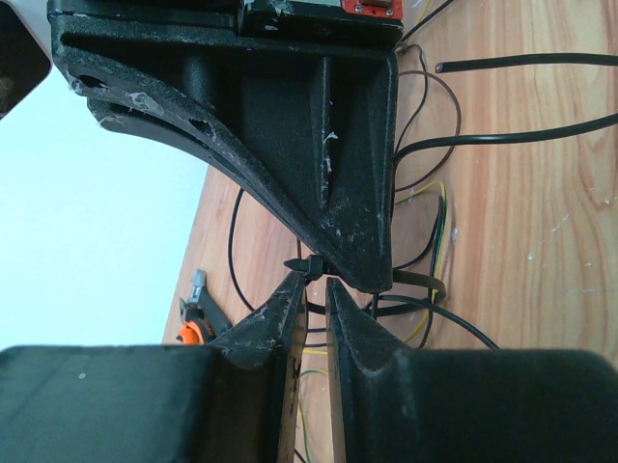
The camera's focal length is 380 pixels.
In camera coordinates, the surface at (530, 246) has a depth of 15.1 cm.
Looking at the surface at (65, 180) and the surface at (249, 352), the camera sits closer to the surface at (249, 352).
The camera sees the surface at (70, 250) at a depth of 59.0 cm.
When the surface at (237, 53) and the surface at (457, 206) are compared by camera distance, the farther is the surface at (457, 206).
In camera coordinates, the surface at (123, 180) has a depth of 65.0 cm.
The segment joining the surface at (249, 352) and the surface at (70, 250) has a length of 63.9 cm.
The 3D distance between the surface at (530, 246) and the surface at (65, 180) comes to 67.3 cm.
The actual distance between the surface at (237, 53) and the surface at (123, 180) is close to 62.3 cm.
